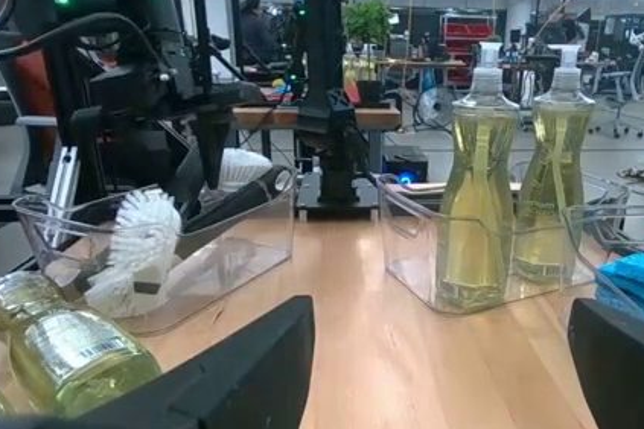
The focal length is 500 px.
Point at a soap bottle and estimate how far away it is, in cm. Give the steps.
Pixel: (551, 190)
Endpoints: (539, 281), (571, 46)
Span in pixels = √((571 − 539)² + (281 − 46)²) = 237 px
Actual span ≈ 24.8 cm
Distance = focal length × actual span ÷ span in pixels = 500 × 24.8 ÷ 237 = 52.3 cm
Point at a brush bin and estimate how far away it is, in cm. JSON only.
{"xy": [67, 231], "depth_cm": 41.7}
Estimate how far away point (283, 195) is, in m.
0.554
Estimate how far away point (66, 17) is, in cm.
41.2
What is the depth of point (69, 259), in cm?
42.9
